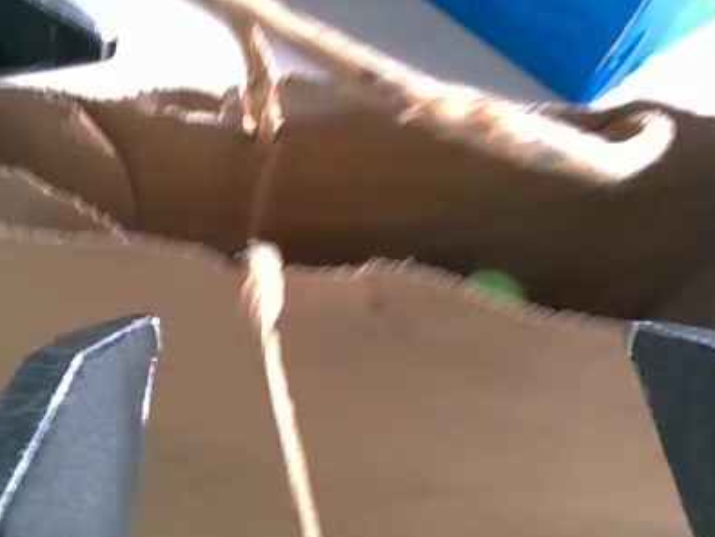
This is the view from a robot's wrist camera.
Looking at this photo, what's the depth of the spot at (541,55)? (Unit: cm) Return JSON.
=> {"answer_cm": 43.8}
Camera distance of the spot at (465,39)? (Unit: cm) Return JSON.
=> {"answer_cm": 45.8}
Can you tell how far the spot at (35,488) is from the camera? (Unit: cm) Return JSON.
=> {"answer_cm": 6.3}
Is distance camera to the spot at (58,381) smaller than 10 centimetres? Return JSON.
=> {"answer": true}
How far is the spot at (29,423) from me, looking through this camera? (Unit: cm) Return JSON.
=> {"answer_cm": 6.6}
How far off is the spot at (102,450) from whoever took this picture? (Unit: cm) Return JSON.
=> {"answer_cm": 7.8}
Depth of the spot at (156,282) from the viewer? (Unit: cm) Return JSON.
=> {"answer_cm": 11.4}
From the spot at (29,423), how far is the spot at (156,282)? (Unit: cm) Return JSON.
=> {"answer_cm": 5.0}
